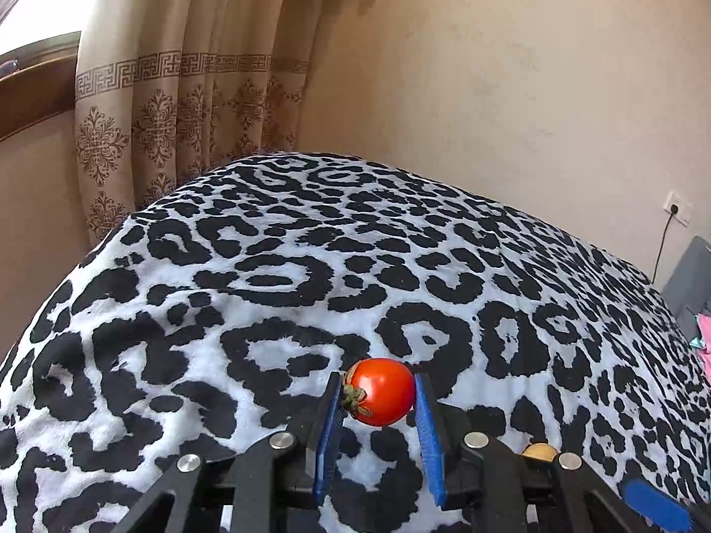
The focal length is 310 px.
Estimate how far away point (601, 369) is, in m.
0.229
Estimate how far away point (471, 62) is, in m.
0.770
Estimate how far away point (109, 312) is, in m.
0.144
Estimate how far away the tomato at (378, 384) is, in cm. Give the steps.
Actual size ≈ 2.6 cm
Opposite edges: (378, 358), (378, 426)
Apparent size = 426 - 358 = 68 px
Distance from the camera = focal length × actual size / apparent size = 310 × 2.6 / 68 = 11.9 cm
